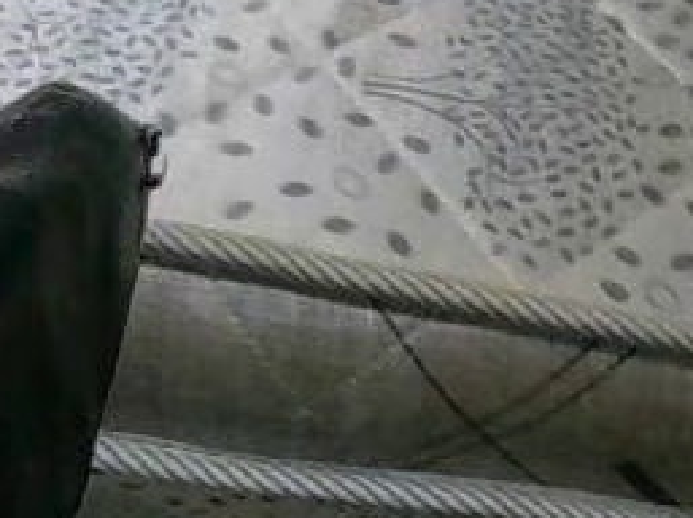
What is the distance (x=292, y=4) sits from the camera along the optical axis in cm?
35.1

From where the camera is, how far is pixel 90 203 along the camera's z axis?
84 mm

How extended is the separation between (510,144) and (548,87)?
2.7 cm

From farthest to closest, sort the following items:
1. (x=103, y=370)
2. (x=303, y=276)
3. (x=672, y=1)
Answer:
(x=672, y=1)
(x=303, y=276)
(x=103, y=370)

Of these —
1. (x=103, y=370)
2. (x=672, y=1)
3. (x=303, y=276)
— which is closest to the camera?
(x=103, y=370)

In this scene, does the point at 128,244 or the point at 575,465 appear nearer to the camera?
the point at 128,244

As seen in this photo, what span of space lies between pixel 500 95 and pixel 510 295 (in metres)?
0.07

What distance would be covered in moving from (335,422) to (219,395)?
0.111ft

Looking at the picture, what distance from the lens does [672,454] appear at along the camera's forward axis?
32.6 cm

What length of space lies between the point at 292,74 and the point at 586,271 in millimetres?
108

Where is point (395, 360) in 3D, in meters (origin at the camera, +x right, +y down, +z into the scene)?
(0.014, 0.027, 0.311)

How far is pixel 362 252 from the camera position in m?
0.31

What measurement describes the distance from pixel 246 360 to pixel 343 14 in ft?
0.38

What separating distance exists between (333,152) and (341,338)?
56mm

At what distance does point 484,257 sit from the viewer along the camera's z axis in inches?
12.46

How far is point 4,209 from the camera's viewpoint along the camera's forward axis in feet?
0.24

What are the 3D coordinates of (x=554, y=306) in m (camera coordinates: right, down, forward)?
(0.058, 0.013, 0.304)

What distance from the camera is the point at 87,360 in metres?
0.08

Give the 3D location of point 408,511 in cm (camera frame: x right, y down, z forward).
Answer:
(2.0, 7.7, 35.2)

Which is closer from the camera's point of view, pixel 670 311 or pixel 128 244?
pixel 128 244

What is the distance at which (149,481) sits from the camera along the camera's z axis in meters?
0.36

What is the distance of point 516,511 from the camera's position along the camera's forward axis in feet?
1.12

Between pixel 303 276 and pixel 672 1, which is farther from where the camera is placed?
pixel 672 1
